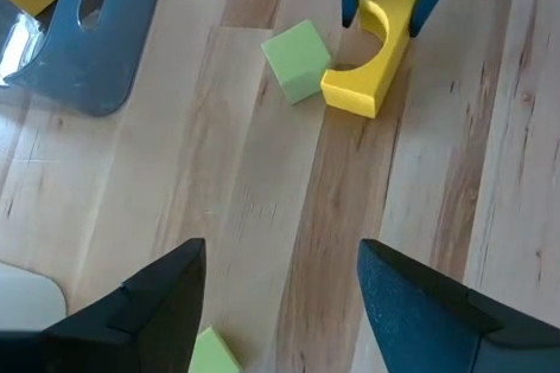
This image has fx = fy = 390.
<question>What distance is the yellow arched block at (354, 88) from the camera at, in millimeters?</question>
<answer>197</answer>
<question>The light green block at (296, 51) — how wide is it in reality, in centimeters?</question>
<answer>3.0</answer>
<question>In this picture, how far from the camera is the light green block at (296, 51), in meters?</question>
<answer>0.210</answer>
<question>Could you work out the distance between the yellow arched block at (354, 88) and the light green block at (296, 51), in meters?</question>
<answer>0.039</answer>
